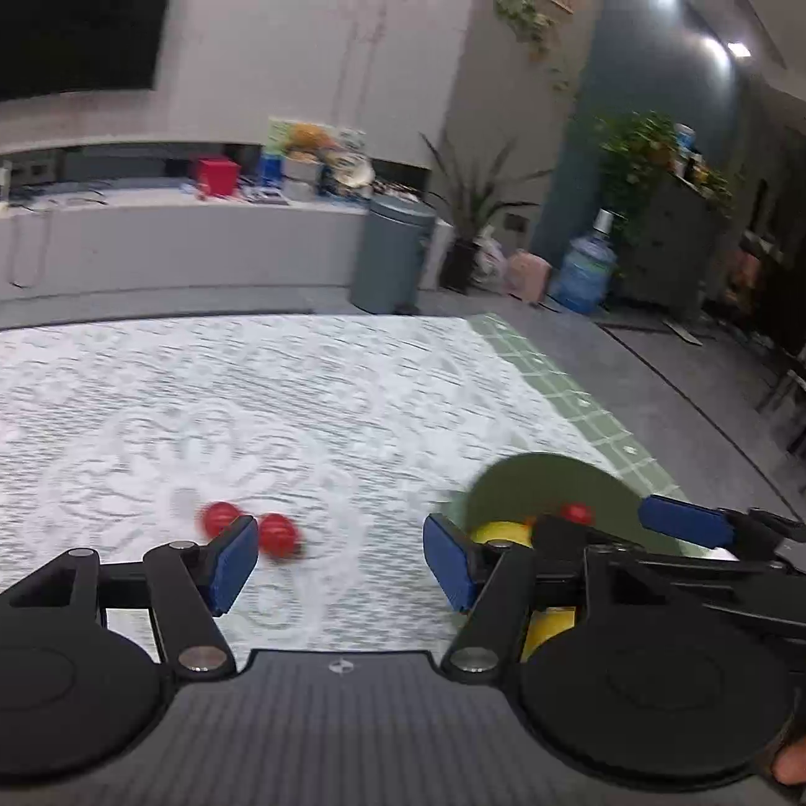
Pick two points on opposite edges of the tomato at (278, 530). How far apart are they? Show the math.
Physical span ≈ 3.0 cm
Edges: (278, 514), (278, 557)
Span in pixels = 557 − 514 = 43 px
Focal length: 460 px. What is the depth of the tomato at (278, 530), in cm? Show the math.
Depth = focal length × physical span ÷ span in pixels = 460 × 3.0 ÷ 43 = 32.1 cm
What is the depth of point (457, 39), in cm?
143.8
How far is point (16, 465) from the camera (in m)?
0.314
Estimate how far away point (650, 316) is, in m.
2.660
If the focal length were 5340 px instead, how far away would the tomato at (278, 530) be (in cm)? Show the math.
Depth = focal length × physical span ÷ span in pixels = 5340 × 3.0 ÷ 43 = 372.6 cm
